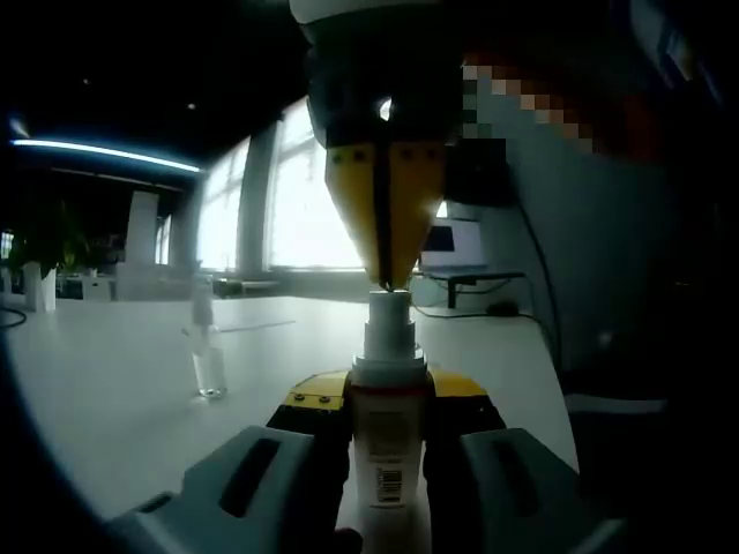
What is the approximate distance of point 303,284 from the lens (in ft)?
6.940

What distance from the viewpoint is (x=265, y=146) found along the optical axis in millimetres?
2463

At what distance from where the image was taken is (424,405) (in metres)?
0.078

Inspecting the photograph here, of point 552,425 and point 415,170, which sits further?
point 552,425

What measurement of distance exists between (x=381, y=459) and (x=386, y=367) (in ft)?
0.159

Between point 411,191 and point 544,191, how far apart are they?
3.910 ft

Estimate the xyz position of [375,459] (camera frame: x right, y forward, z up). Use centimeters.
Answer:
(0.2, 8.2, -8.2)

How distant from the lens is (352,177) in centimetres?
9.1

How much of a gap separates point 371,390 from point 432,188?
7.8cm

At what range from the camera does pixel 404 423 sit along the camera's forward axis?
0.078 m

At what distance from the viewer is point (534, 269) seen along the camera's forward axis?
3.316ft

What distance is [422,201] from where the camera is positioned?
89mm

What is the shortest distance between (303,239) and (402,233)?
220.4 cm

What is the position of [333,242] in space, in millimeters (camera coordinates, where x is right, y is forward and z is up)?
(-319, 1999, 225)

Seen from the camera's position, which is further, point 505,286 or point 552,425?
point 505,286

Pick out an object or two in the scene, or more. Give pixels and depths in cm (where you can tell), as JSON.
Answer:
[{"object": "clear cover", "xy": [209, 358]}, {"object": "white table", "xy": [104, 391]}, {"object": "white pump bottle", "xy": [387, 450], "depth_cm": 8.0}, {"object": "monitor", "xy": [456, 244], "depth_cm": 98.1}]

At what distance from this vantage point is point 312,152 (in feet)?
6.728
